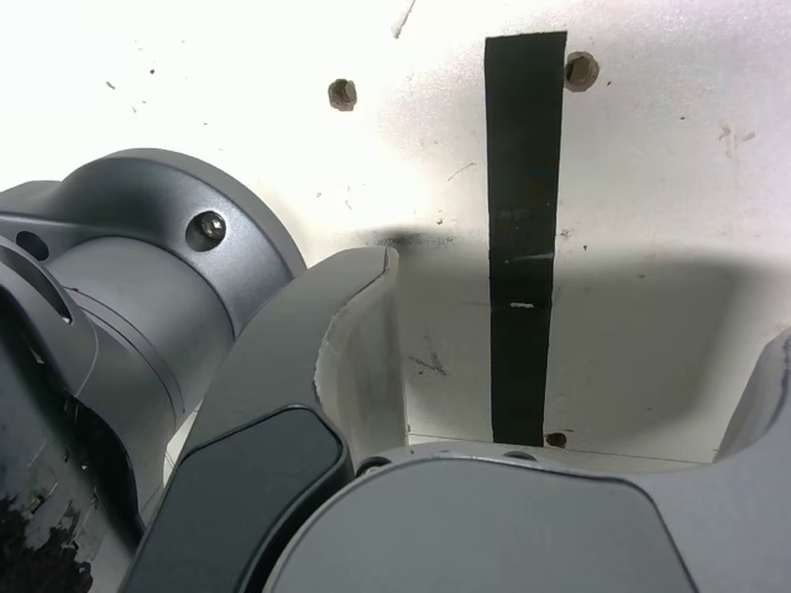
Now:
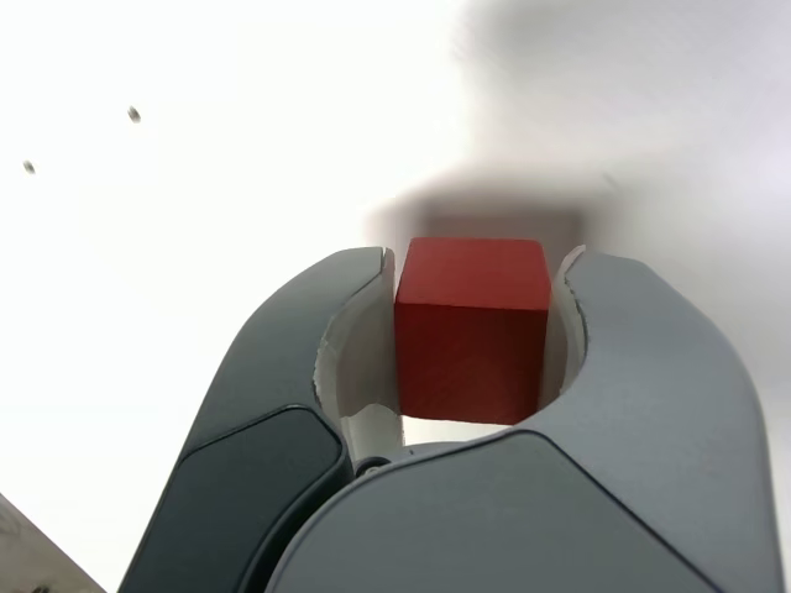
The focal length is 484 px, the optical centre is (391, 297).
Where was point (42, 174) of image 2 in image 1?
out of view
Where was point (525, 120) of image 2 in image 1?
out of view
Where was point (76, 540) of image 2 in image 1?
out of view
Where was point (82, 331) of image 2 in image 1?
out of view
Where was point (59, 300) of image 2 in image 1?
out of view
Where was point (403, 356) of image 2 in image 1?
moved
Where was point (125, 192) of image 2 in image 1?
out of view
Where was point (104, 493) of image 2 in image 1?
out of view
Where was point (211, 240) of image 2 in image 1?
out of view
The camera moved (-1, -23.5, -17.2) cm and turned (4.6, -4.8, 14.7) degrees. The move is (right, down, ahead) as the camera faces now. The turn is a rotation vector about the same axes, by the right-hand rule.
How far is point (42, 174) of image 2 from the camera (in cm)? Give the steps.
Same point in image 1: out of view, so can't triangulate
Estimated depth ≈ 19.3 cm
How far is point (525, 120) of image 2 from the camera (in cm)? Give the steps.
Same point in image 1: out of view, so can't triangulate
Estimated depth ≈ 15.4 cm
